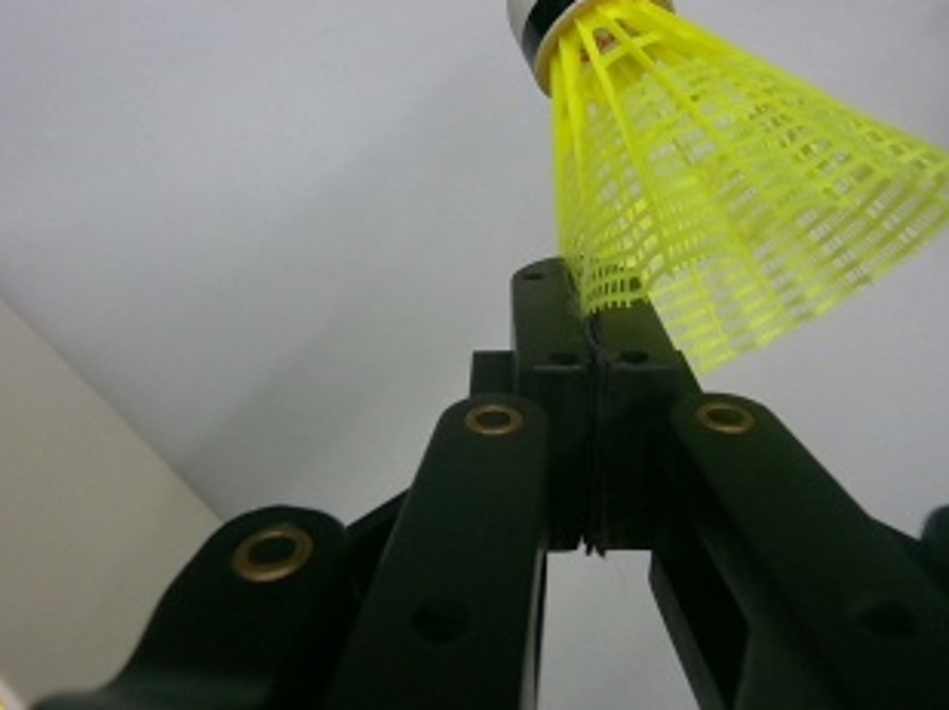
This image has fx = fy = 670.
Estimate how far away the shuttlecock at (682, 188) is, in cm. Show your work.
True size: about 4.1 cm
Opposite edges: (613, 307), (758, 60)
Apparent size = sqrt((758 - 613)^2 + (307 - 60)^2) = 286 px
Depth = focal length * true size / apparent size = 670 * 4.1 / 286 = 9.6 cm
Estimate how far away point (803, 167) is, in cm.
9.0
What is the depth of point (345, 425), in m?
0.230
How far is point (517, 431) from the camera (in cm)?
7.8
